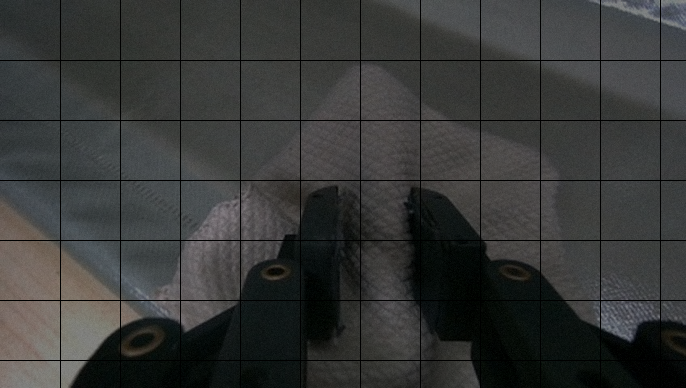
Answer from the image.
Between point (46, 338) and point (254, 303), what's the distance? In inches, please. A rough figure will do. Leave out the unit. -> 4
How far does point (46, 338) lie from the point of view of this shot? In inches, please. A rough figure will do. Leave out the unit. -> 4
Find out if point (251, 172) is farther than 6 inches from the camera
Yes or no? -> No
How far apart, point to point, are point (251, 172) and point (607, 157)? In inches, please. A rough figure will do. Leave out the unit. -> 5
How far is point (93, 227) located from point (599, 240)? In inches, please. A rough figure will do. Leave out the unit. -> 7
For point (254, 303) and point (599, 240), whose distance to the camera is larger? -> point (599, 240)
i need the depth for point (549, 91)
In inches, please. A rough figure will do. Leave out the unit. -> 6
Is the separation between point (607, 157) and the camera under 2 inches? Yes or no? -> No
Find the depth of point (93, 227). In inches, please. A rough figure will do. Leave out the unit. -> 5
